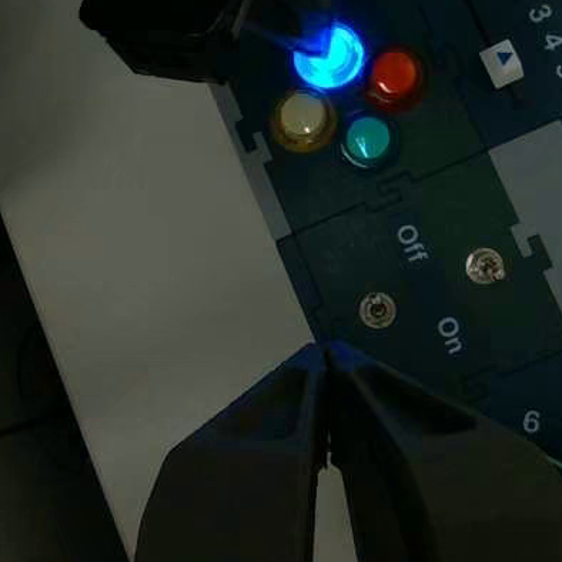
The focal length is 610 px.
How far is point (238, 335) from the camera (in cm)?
37.4
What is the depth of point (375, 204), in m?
0.29
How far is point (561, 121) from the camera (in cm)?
28.0
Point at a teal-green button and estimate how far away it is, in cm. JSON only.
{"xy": [370, 137], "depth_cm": 28.0}
